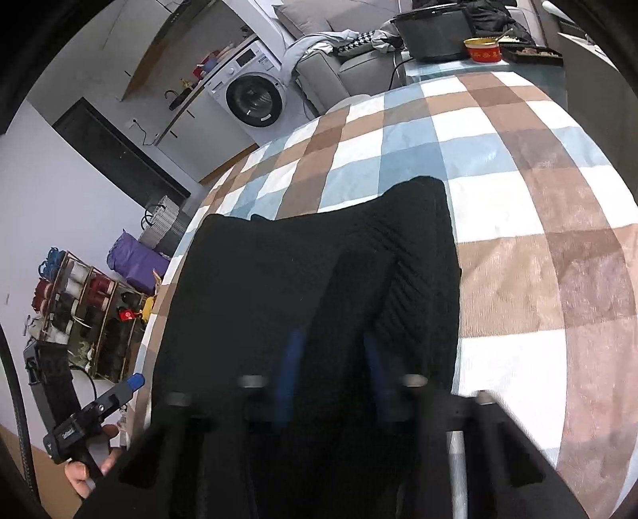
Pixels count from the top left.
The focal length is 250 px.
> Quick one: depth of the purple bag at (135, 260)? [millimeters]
Approximately 1248 millimeters.
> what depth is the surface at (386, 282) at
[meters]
Approximately 0.148 meters.
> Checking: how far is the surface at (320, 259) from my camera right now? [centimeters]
Approximately 18.4 centimeters.
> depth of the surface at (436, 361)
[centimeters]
Approximately 11.4 centimeters.
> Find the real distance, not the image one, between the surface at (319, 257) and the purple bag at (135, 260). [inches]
Approximately 65.7 inches.
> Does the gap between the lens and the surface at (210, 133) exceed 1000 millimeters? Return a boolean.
True
